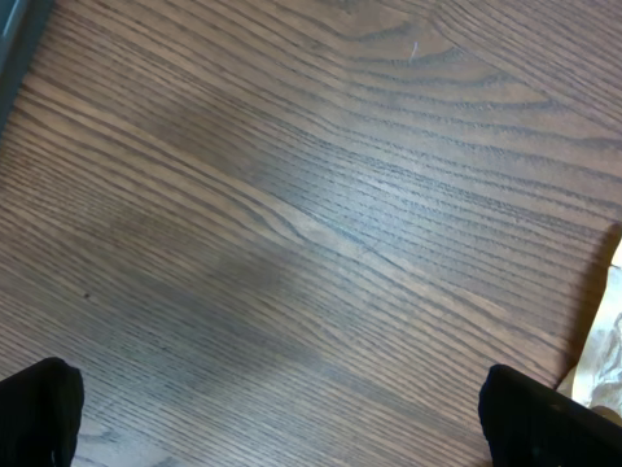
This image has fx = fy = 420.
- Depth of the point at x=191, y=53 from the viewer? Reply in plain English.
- Seen from the camera, the point at x=191, y=53 lies at a depth of 0.227 m.
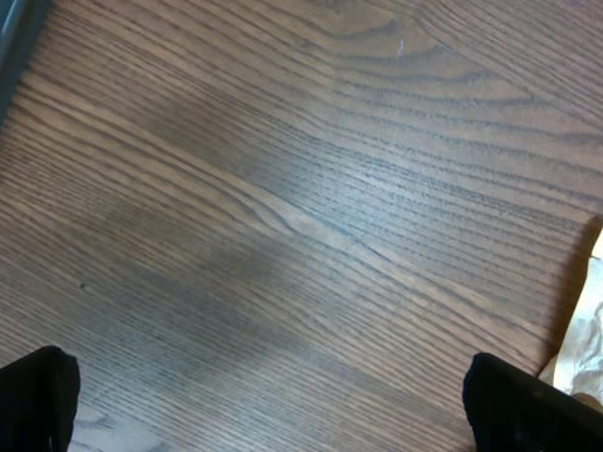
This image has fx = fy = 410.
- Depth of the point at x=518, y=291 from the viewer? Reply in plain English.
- Seen from the camera, the point at x=518, y=291 lies at a depth of 0.261 m.
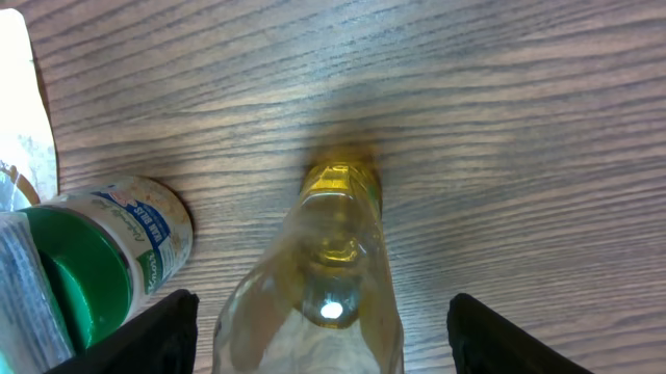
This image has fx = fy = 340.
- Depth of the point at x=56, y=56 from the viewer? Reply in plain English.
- Seen from the camera, the point at x=56, y=56 lies at a depth of 0.185 m.
